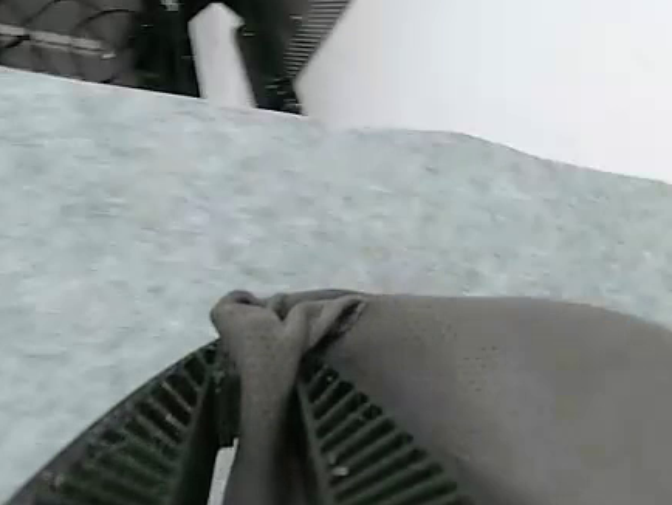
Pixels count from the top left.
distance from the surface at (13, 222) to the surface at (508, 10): 678 mm
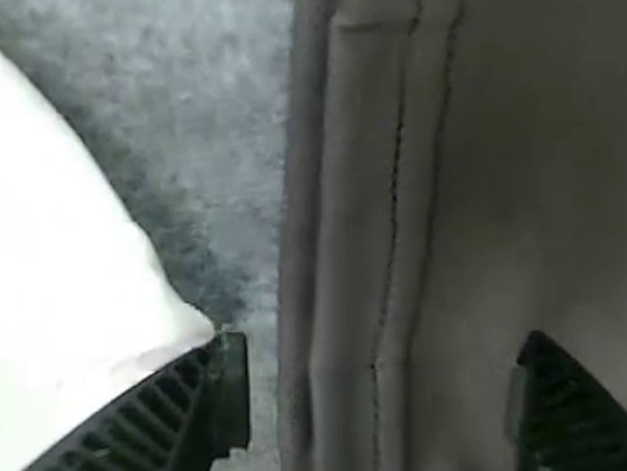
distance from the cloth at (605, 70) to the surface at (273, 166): 53 mm
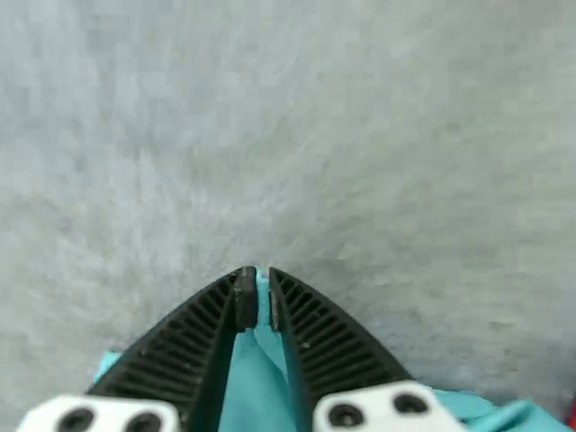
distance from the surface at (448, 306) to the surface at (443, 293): 7 mm
